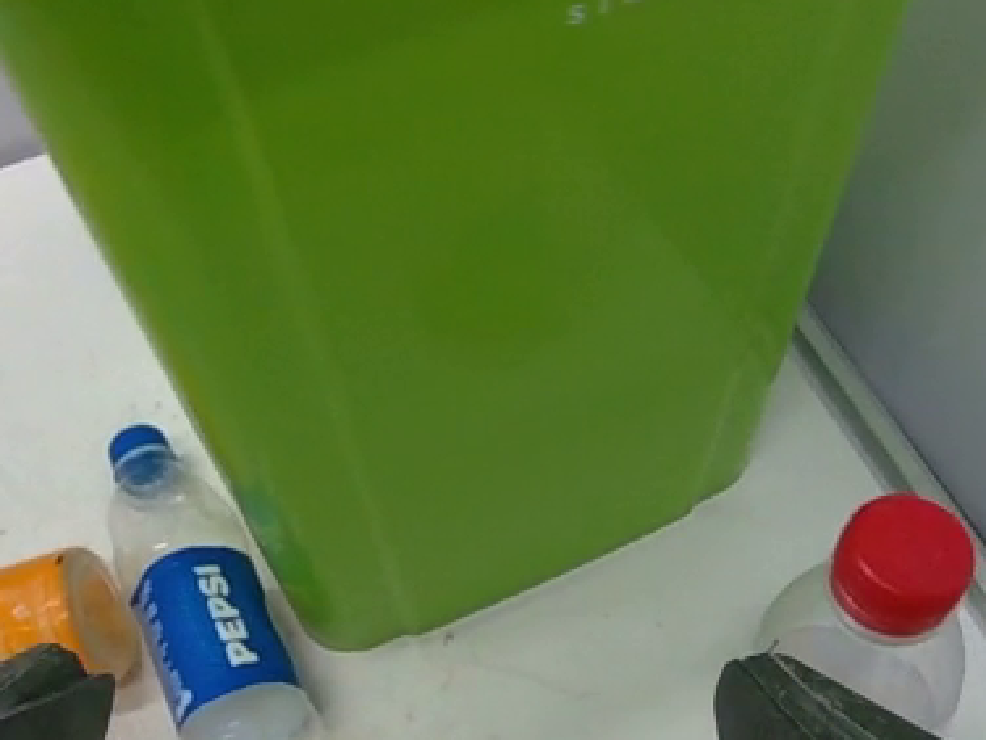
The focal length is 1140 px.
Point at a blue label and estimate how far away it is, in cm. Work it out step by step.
Location: (200, 596)
Edge pixels: (151, 646), (265, 607)
Size in pixels = √((265 − 151)² + (646 − 607)²) = 120 px
Actual size ≈ 5.0 cm
Depth = focal length × actual size / size in pixels = 1140 × 5.0 / 120 = 47.5 cm
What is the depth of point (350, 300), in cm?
31.9
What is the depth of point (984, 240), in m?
0.52
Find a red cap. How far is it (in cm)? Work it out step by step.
Location: (903, 565)
Edge pixels: (871, 627), (933, 503)
Size in pixels = √((933 − 871)² + (627 − 503)²) = 139 px
Actual size ≈ 3.4 cm
Depth = focal length × actual size / size in pixels = 1140 × 3.4 / 139 = 27.9 cm
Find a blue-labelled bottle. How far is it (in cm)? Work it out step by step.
Location: (253, 736)
Edge pixels: (159, 677), (278, 638)
Size in pixels = √((278 − 159)² + (677 − 638)²) = 125 px
Actual size ≈ 5.1 cm
Depth = focal length × actual size / size in pixels = 1140 × 5.1 / 125 = 46.5 cm
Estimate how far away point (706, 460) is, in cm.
50.6
